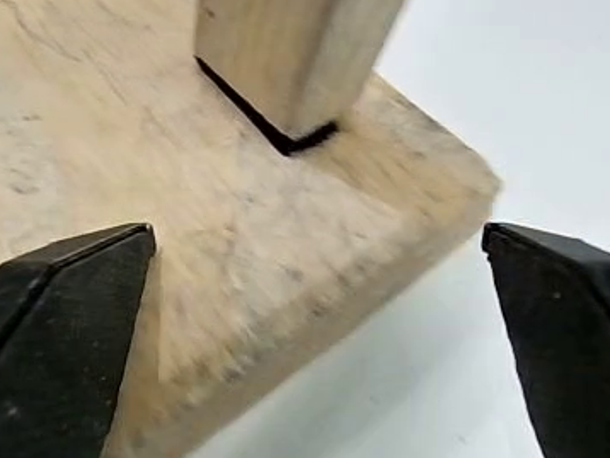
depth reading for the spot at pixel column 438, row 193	10.6 cm.
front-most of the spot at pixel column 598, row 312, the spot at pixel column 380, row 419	The spot at pixel column 598, row 312.
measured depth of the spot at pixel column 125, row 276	8.8 cm.
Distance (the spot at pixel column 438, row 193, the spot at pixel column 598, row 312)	4.8 cm.
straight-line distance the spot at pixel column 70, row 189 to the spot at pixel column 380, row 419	7.8 cm.
